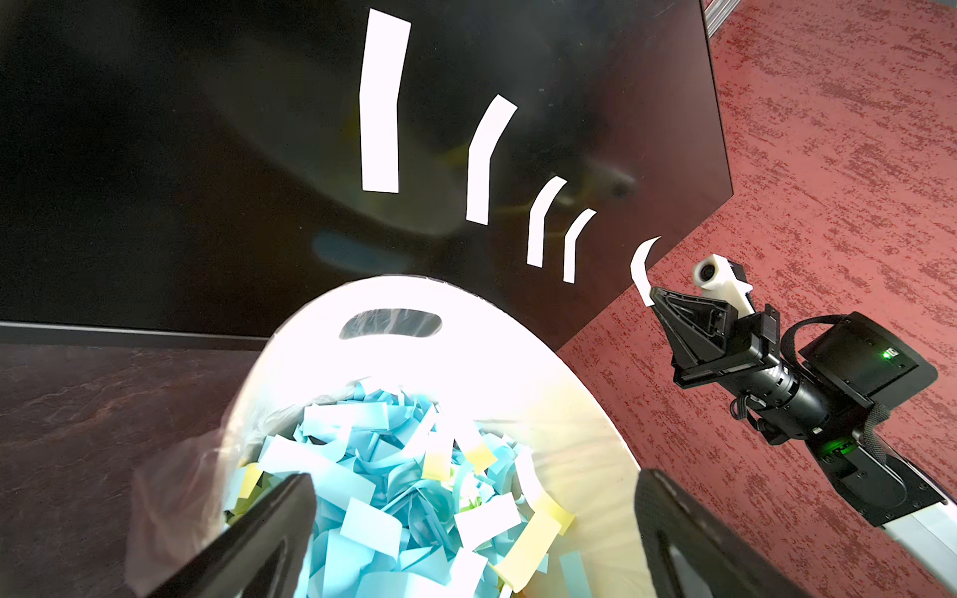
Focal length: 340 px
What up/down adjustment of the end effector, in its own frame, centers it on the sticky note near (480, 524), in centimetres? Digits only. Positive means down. 14
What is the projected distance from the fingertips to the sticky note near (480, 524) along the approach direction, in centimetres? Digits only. 7
